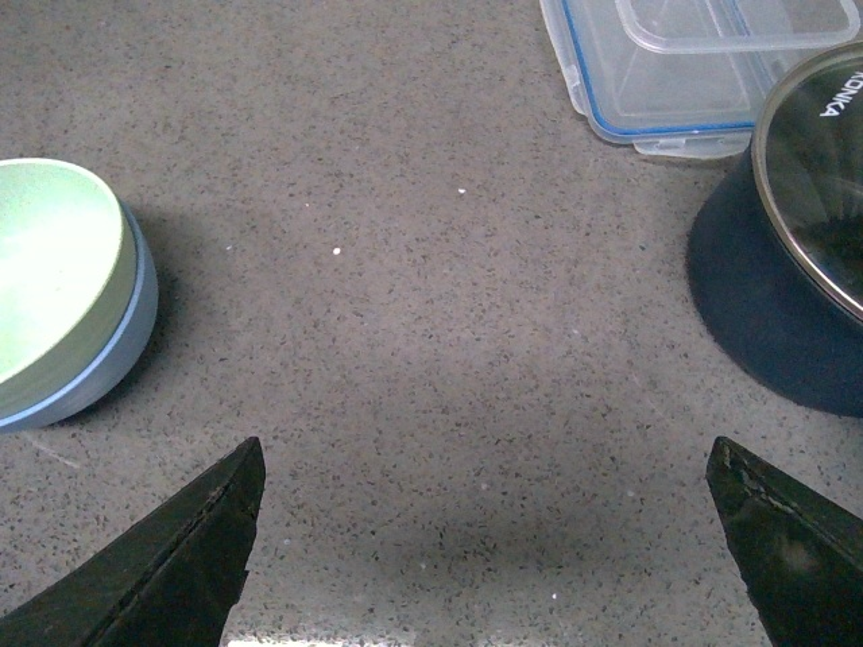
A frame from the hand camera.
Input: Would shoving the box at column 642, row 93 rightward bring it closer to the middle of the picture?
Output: no
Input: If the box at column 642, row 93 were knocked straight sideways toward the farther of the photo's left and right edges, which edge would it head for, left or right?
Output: left
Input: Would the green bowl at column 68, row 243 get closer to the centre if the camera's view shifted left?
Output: yes
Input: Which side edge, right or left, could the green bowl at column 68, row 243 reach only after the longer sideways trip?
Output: right
